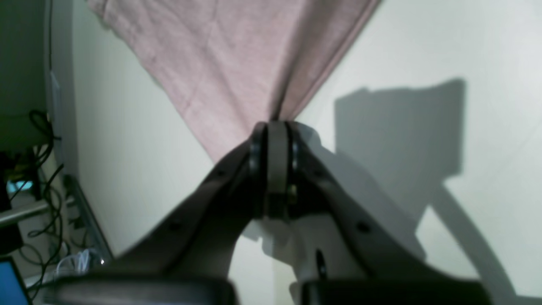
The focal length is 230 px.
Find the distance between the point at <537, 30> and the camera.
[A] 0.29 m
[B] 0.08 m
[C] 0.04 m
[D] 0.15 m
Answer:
[B]
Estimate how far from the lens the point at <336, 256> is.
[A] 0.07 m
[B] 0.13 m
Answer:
[A]
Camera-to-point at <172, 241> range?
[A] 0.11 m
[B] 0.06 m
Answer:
[B]
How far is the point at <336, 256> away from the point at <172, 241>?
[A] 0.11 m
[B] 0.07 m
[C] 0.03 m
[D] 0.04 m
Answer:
[D]
